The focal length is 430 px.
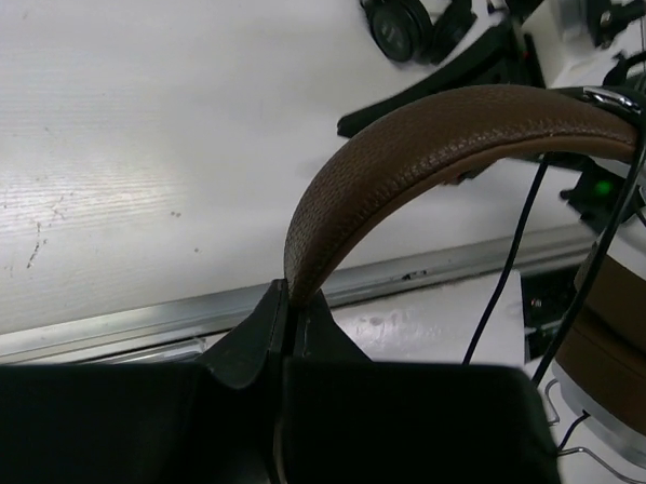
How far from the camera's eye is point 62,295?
1.233 feet

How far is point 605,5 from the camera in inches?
8.91

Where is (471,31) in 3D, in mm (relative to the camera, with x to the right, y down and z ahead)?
(187, -264, 534)

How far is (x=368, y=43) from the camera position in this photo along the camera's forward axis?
0.481 m

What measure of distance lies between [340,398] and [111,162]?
41.6cm

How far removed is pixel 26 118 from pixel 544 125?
16.38 inches

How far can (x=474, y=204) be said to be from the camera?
0.540 meters

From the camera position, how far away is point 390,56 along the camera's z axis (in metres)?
0.479

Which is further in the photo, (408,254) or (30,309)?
(408,254)

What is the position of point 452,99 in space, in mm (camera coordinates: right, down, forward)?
(32, -35, 104)

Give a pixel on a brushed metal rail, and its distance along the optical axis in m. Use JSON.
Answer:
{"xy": [99, 330], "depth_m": 0.390}

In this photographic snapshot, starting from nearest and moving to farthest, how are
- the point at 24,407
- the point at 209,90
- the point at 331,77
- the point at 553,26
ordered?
the point at 24,407
the point at 553,26
the point at 209,90
the point at 331,77

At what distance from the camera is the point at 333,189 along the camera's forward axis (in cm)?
10.8

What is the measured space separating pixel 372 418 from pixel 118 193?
0.413 meters

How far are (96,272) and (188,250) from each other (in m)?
0.085

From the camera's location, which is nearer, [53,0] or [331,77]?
[53,0]

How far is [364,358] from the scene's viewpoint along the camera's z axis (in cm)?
8.4

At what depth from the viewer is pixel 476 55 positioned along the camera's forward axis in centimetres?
27.1
